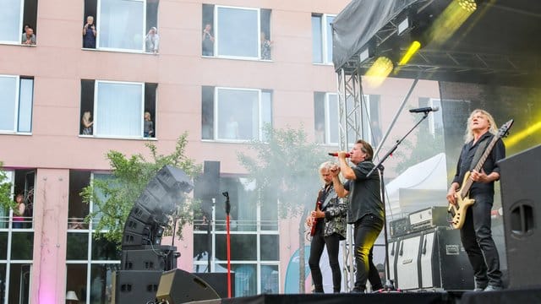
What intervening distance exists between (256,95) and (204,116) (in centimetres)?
162

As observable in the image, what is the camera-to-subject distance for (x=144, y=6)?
20.5 m

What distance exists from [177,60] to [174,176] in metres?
10.4

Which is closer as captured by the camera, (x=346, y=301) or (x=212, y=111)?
(x=346, y=301)

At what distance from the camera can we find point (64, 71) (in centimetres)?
1978

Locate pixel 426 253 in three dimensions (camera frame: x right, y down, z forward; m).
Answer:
(1.83, 1.20, 8.16)

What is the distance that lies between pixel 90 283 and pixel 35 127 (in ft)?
15.1

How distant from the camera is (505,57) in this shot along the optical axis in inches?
368

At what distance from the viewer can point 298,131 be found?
18.2 meters

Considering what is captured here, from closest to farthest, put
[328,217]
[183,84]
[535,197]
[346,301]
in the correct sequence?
[535,197] < [346,301] < [328,217] < [183,84]

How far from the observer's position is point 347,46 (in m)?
9.27

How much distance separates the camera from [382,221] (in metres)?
6.30

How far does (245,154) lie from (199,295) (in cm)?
1316

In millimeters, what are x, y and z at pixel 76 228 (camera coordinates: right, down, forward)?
(-5443, 2146, 19500)

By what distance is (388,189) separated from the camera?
12.8m

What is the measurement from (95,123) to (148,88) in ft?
6.05

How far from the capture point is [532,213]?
137 inches

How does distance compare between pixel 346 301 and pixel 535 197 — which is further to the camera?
pixel 346 301

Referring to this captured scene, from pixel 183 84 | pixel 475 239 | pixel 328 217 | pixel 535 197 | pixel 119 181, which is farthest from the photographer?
pixel 183 84

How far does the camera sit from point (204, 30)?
2041cm

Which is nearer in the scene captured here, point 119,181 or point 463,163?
point 463,163

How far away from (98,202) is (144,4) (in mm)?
6805

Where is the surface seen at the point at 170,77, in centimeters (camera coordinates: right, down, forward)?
(-286, -213, 1981)
